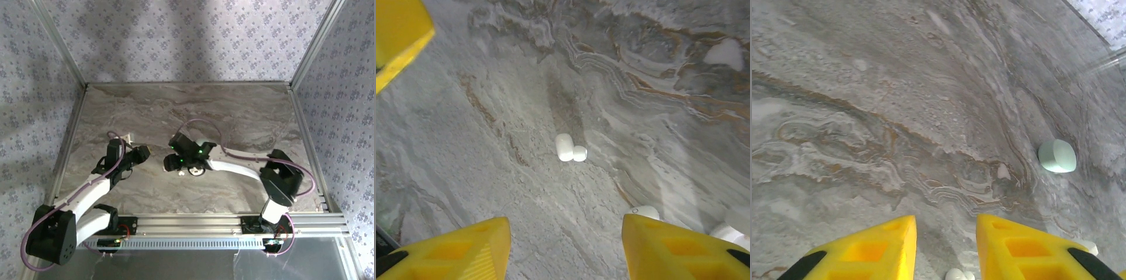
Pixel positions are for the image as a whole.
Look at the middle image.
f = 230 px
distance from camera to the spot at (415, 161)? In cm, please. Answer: 26.1cm
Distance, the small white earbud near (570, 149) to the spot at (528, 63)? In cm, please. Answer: 8.7cm
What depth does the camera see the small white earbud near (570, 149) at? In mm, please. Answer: 170mm
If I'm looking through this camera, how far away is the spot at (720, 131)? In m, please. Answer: 0.143m
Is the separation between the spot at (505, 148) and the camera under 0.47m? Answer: Yes
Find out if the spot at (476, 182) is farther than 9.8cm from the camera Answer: Yes
